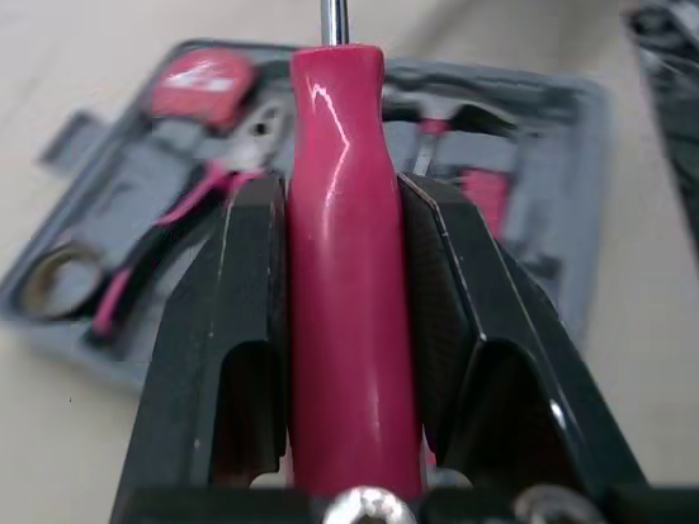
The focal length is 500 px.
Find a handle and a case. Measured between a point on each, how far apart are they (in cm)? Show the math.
Handle: at (344, 283), depth ≈ 7.5 cm
Case: at (570, 169), depth ≈ 21.3 cm
Offset across the image ≈ 11.0 cm
Depth offset = 21.3 - 7.5 = 13.8 cm
Distance = √(offset across the image² + depth offset²) = √(11.0² + 13.8²) = 17.6 cm
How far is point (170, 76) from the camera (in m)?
0.295
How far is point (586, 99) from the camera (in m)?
0.226
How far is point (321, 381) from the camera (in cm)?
7.0
